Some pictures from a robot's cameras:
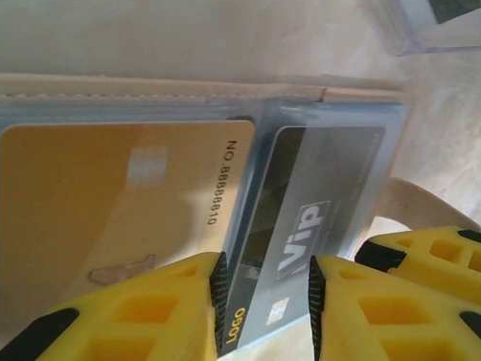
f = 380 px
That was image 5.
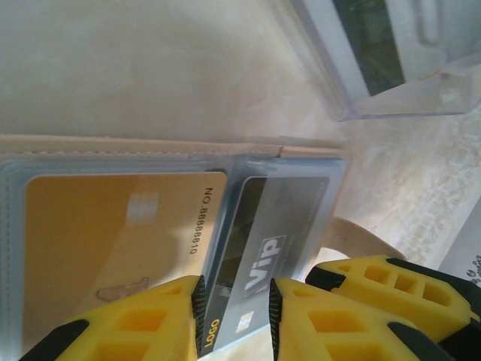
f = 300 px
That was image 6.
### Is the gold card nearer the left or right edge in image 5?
left

